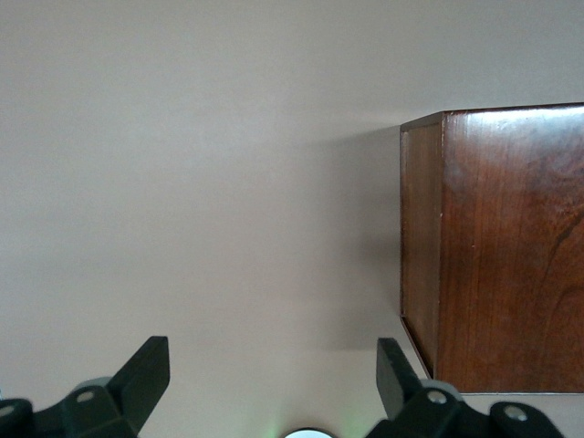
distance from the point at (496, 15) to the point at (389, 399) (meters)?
0.631 m

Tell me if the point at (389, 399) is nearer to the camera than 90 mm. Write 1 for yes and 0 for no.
0

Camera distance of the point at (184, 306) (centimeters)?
67.4 cm

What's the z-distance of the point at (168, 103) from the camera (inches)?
23.7 in

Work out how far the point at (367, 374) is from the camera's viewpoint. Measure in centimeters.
67.5 cm

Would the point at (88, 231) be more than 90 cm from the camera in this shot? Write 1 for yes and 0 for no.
0

